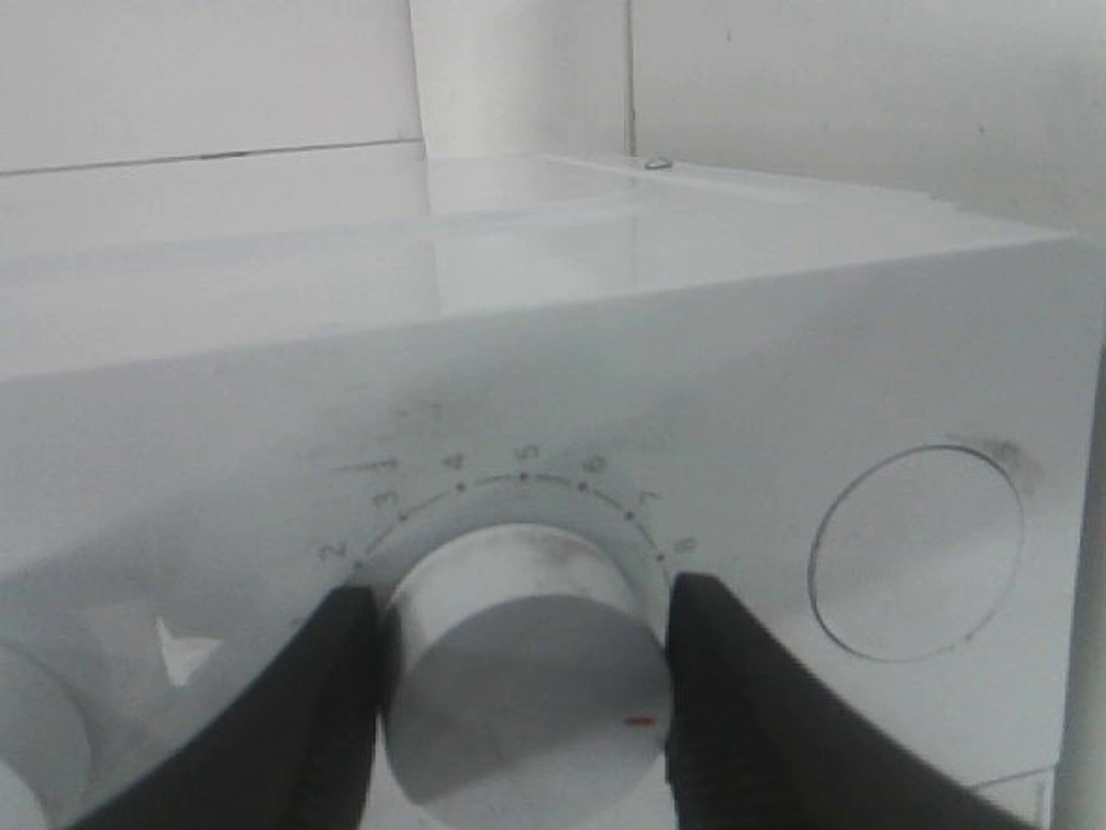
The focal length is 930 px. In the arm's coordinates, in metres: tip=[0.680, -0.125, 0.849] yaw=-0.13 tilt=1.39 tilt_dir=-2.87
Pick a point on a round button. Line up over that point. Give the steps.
Round button: pixel (921, 554)
Spot straight below the gripper: (509, 658)
Offset right in the image ≈ -0.008 m (measured parallel to the ground, though from here the point appears right of the landing spot)
Offset up in the image ≈ -0.003 m
Image right, in the arm's axes = (cos(yaw), sin(yaw)) = (cos(-0.13), sin(-0.13)) = (0.992, -0.130)
Image up, in the arm's axes = (-sin(yaw), cos(yaw)) = (0.130, 0.992)
Move = offset right × image right + offset up × image up = -0.008 × (0.992, -0.130) + (-0.003) × (0.130, 0.992) = (-0.008, -0.002) m
Goal = tip + move = (0.680, -0.125) + (-0.008, -0.002) = (0.672, -0.127) m
Length of the move = √((-0.008)² + (-0.002)²) = 0.008 m
Already lined up (within 0.02 m)? 0.008 < 0.02, so yes
